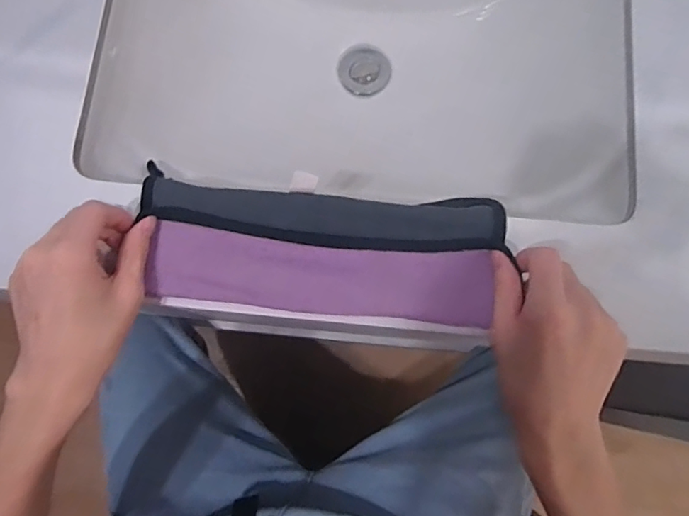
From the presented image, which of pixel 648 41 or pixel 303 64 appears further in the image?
pixel 303 64

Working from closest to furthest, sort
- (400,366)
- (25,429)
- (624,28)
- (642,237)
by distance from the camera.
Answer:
(25,429) → (642,237) → (624,28) → (400,366)

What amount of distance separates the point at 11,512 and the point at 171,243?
0.684ft

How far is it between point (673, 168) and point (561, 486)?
256 millimetres

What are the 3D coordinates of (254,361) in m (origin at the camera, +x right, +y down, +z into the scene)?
(-0.223, 0.255, 1.235)

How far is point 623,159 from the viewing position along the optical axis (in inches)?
16.29

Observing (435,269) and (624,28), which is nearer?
(435,269)

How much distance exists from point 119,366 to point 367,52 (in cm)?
50.8

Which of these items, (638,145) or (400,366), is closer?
(638,145)

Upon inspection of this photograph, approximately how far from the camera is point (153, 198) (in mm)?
387

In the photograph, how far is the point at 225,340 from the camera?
4.008 ft

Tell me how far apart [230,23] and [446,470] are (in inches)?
21.80

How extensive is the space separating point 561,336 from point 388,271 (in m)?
0.126

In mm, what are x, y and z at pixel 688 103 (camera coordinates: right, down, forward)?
(271, -122, 397)

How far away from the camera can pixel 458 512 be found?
559 millimetres

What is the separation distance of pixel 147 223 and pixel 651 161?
0.389m

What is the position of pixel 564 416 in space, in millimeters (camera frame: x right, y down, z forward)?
(134, 96, 309)

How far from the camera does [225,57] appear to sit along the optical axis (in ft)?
1.730

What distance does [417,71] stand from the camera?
0.558 meters

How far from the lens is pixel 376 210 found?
40.3cm

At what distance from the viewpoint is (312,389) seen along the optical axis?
49.01 inches

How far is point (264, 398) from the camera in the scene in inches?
48.74

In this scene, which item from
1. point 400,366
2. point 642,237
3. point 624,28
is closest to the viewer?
point 642,237
